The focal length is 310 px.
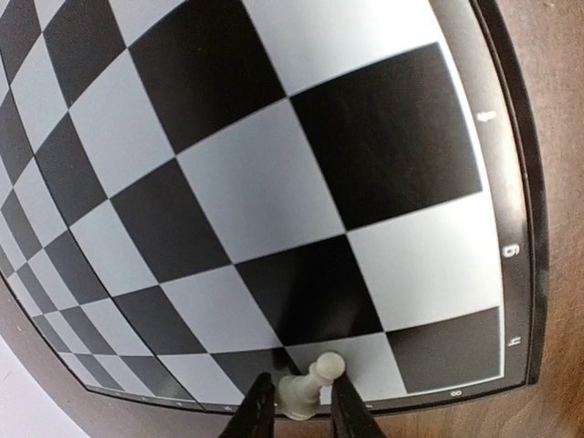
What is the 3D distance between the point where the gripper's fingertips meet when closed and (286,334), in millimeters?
23

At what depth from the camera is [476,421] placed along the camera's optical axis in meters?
0.111

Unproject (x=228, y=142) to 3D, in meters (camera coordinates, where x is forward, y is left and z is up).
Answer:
(0.065, 0.016, 0.019)

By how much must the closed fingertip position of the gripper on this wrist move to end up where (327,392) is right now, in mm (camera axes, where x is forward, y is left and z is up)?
(5, -8, -5)

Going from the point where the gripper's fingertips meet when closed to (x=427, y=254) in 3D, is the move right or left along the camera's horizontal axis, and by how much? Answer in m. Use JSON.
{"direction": "right", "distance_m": 0.027}

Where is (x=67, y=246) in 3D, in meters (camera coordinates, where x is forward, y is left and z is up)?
(0.099, 0.093, -0.007)

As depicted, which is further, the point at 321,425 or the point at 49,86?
the point at 321,425

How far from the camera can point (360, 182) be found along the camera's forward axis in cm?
6.2

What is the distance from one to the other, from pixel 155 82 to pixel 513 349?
0.120 m

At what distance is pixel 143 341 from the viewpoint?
0.111 m

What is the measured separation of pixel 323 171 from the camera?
0.205 feet

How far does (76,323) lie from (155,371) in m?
0.053

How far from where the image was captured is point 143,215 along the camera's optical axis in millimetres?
80

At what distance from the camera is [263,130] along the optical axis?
0.062 metres

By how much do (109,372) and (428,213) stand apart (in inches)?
7.14

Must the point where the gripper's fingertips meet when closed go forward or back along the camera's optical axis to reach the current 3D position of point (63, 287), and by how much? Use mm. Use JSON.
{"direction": "forward", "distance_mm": 21}

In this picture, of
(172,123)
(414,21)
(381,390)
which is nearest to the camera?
(414,21)

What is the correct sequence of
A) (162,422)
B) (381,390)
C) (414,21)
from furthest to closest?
(162,422)
(381,390)
(414,21)

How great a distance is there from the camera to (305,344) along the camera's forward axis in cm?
8.6

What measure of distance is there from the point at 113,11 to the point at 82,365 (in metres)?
0.200

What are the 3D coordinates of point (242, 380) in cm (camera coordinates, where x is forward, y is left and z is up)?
(10.4, 2.2, -5.6)

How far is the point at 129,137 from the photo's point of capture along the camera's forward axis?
70mm

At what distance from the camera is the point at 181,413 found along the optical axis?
0.569ft

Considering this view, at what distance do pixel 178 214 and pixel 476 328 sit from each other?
0.085 m

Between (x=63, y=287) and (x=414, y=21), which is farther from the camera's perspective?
(x=63, y=287)

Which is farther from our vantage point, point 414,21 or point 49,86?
point 49,86

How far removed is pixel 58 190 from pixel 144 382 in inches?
4.09
